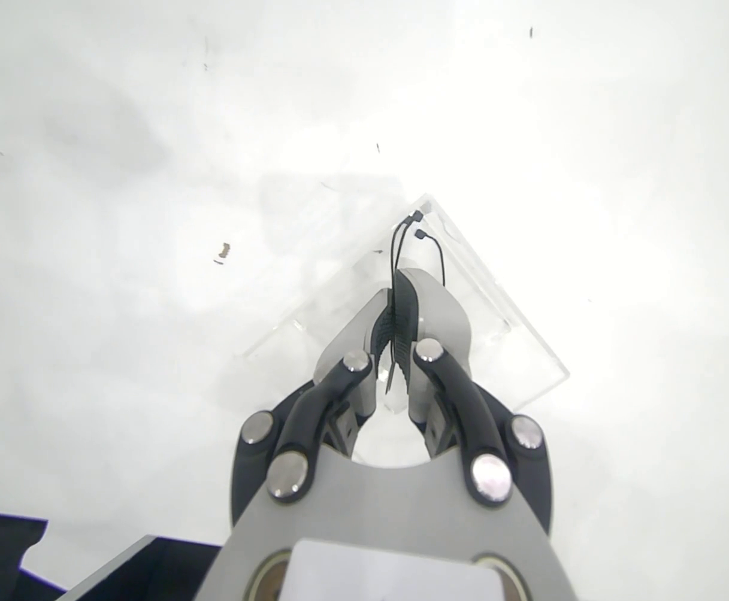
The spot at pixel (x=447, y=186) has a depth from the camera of 12.0 centimeters.
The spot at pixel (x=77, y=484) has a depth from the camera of 19.2 centimeters.
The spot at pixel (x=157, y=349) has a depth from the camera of 15.7 centimeters.
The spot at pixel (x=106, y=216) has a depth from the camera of 13.7 centimeters.
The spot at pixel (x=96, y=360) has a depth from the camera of 16.1 centimeters.
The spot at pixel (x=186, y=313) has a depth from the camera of 14.9 centimeters.
